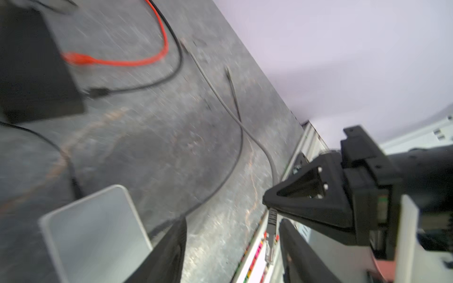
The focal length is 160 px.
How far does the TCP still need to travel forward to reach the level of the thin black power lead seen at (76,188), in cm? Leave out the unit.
8.3
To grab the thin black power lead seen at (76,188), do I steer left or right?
left
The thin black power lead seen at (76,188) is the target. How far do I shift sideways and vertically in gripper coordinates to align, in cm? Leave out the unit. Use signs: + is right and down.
[-17.6, 4.3]
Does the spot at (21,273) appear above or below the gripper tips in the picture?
below
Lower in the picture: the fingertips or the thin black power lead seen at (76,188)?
the fingertips
